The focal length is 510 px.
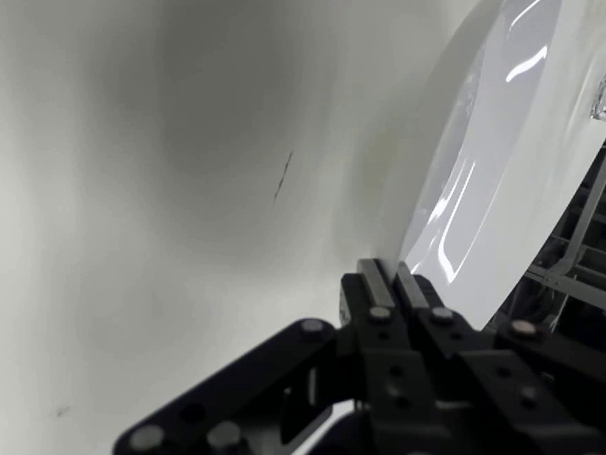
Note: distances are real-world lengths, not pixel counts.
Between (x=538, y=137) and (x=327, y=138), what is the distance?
0.34m

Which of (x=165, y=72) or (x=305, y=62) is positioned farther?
(x=305, y=62)

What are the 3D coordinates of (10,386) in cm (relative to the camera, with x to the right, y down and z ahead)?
(-8.6, 4.7, 14.9)

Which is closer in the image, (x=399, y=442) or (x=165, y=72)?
(x=399, y=442)

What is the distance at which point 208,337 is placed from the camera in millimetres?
209

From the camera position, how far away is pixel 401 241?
0.527ft

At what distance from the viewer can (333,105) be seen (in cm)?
21.7

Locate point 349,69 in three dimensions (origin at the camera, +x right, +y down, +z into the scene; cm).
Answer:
(2.0, -6.7, 21.7)

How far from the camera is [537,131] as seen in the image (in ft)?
1.54

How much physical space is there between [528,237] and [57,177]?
22.55 inches

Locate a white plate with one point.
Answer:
(478, 144)

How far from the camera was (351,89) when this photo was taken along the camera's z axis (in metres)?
0.22

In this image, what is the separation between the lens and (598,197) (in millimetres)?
3586

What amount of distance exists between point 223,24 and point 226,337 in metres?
0.12

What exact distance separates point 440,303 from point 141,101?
0.10m

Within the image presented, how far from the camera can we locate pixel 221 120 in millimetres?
173

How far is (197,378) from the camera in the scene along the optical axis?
213 millimetres

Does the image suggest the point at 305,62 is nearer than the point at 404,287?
No
